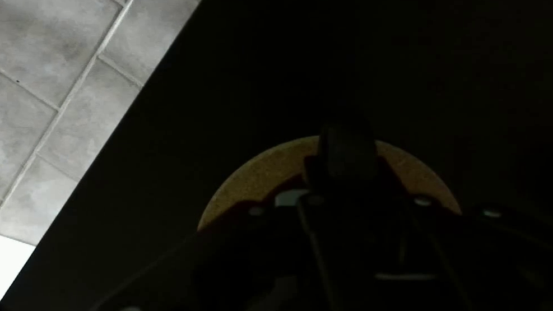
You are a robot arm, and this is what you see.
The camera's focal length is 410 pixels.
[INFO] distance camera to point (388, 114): 25.2 centimetres
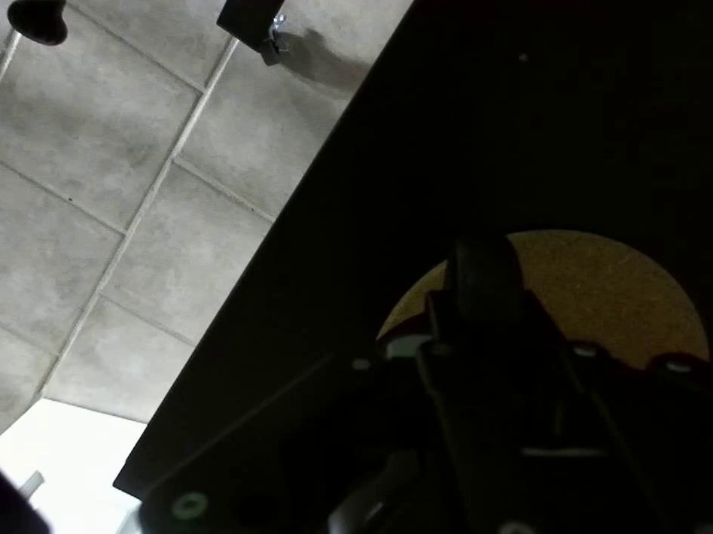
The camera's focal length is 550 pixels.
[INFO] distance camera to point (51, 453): 104.3 centimetres
